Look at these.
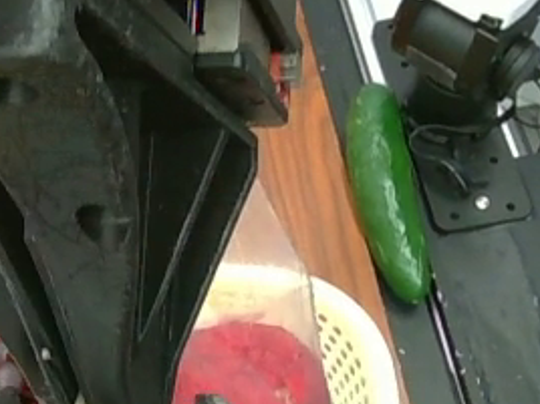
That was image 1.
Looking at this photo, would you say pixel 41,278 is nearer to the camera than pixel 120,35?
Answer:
no
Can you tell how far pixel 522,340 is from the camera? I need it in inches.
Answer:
about 21.8 inches
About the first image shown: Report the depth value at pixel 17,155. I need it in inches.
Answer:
about 4.1 inches
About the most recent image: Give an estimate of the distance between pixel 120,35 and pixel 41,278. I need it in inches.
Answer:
about 2.0 inches
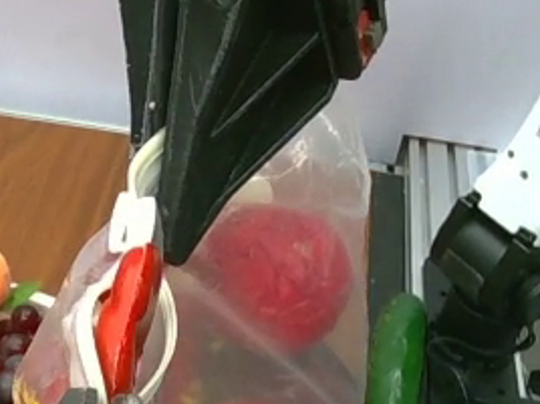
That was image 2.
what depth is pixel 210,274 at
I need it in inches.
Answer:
about 10.3 inches
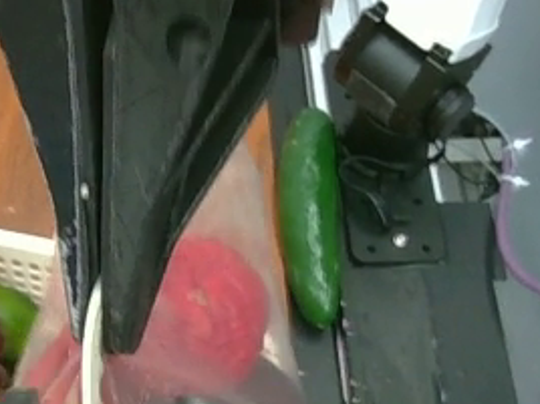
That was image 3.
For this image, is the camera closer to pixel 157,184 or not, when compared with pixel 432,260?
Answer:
yes
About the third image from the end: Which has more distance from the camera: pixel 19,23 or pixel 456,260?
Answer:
pixel 456,260
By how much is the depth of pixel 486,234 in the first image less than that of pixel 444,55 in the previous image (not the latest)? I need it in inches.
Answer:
10.3 inches
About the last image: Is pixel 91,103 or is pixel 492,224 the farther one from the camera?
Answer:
pixel 492,224
